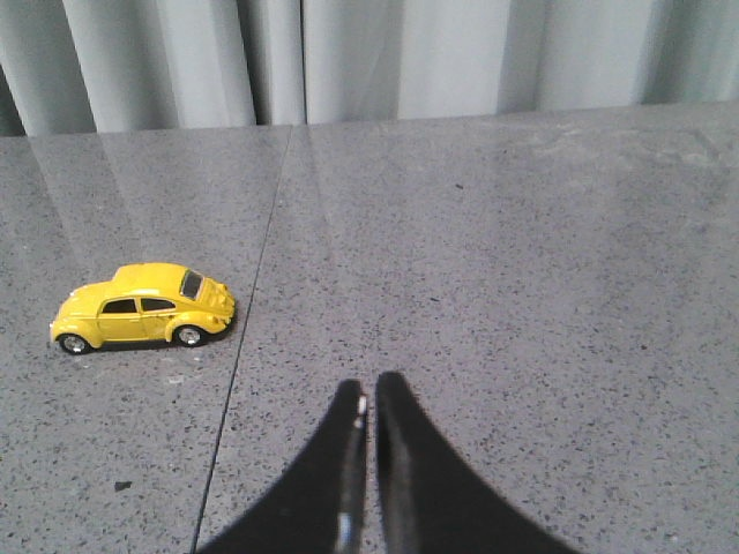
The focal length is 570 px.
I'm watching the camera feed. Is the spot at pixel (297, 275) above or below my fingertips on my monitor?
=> Above
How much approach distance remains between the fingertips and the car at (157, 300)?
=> 8.1 in
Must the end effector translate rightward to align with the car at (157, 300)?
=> No
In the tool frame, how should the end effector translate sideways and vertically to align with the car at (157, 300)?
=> Left by 5.0 in; down by 2.6 in
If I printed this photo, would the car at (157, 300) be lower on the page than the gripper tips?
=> No
